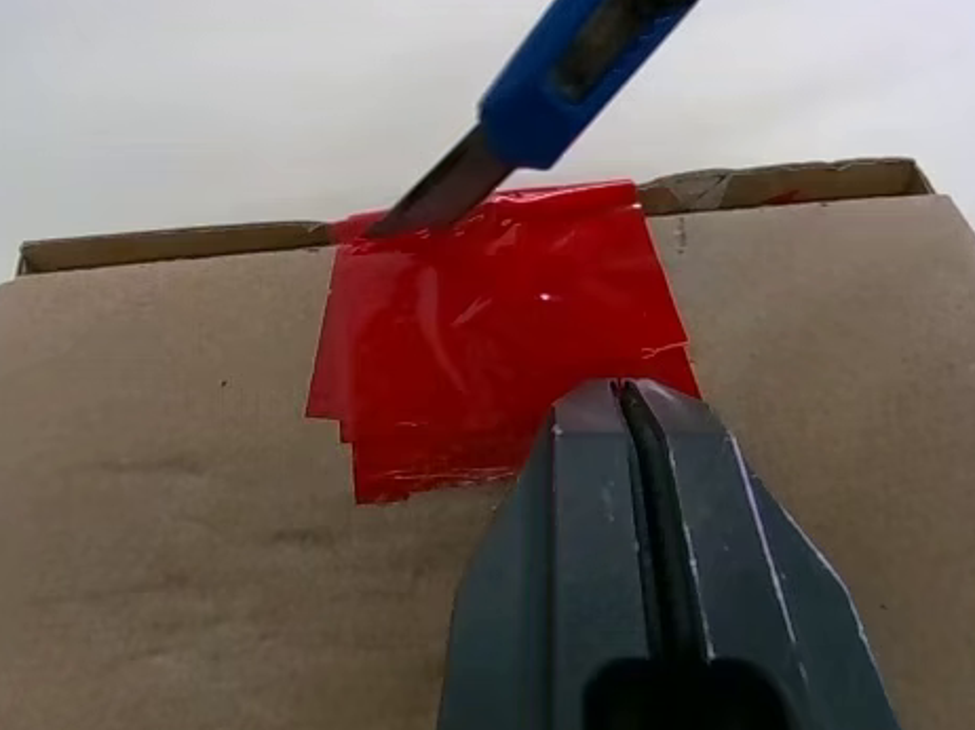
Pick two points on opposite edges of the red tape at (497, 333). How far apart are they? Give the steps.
Real size ≈ 5.0 cm
Endpoints: (315, 370), (670, 298)
Apparent size = sqrt((670 - 315)^2 + (370 - 298)^2) = 362 px
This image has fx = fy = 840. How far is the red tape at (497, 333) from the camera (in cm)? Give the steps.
Distance = focal length * real size / apparent size = 840 * 5.0 / 362 = 11.6 cm
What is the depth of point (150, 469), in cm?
10.2
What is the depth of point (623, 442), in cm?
7.7
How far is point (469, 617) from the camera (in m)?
0.065
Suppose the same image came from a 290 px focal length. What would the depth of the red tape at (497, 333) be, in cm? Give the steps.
Distance = focal length * real size / apparent size = 290 * 5.0 / 362 = 4.0 cm
